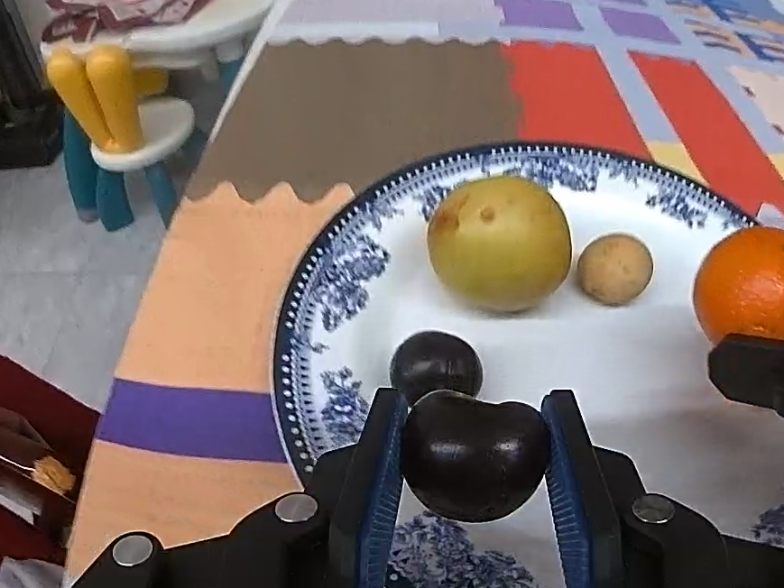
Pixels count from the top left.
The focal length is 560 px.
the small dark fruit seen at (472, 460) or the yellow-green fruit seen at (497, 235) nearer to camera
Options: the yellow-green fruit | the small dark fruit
the small dark fruit
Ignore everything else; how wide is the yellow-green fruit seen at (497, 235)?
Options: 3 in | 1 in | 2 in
2 in
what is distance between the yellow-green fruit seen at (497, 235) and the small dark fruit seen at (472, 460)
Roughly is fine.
3 in.
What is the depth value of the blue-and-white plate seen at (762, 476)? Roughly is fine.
6 in.
